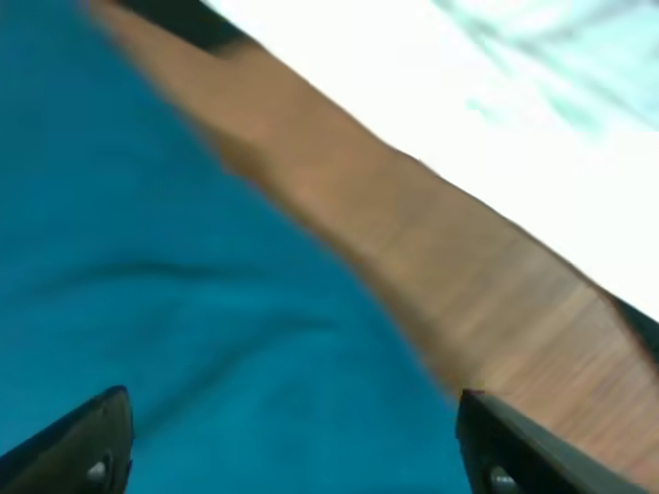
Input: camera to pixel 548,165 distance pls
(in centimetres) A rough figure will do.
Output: 23 cm
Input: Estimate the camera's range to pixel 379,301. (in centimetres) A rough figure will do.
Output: 24 cm
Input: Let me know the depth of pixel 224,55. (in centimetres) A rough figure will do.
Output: 24 cm
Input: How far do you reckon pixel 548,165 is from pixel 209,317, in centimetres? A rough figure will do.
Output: 20 cm
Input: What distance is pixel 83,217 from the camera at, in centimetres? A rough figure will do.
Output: 25 cm
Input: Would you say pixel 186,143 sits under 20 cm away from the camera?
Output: no
